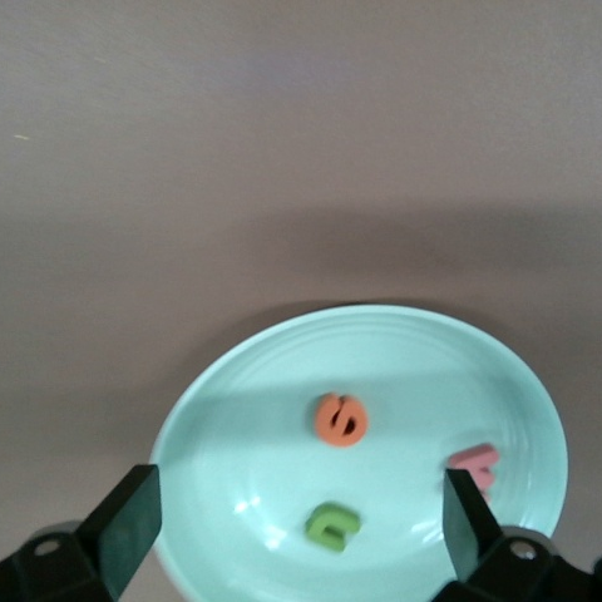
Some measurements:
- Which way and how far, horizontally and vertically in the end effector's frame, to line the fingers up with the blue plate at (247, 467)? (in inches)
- left by 1.3 in, then down by 1.2 in
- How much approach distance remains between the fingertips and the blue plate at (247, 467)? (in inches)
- 2.9 in
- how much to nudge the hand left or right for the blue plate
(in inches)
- left by 1.3 in
